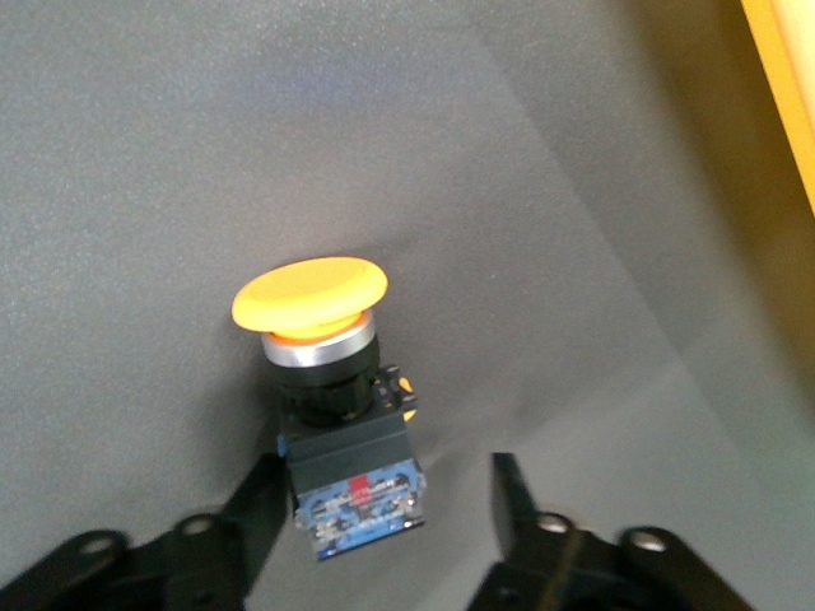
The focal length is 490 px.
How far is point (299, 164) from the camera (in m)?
0.131
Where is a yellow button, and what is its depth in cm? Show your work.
Position in the image: (307, 299)
Edge pixels: (233, 319), (386, 280)
Span in the image = sqrt((386 - 233)^2 + (319 - 280)^2) = 158 px
True span ≈ 3.8 cm
Depth = focal length * true span / span in the image = 490 * 3.8 / 158 = 11.8 cm
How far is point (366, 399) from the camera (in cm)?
12.4
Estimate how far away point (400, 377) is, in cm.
15.7
